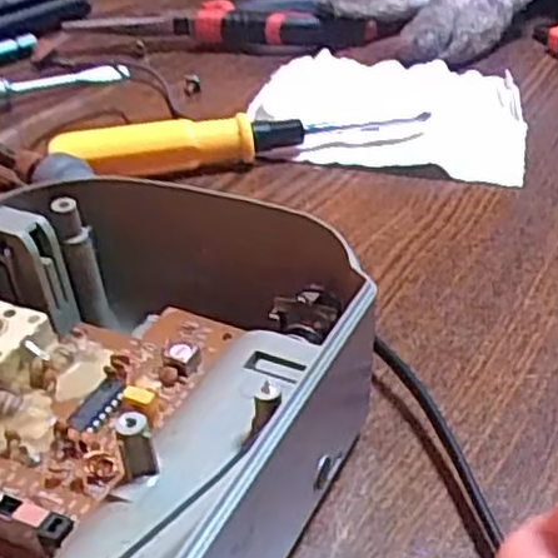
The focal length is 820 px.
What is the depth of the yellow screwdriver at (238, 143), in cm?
34.5
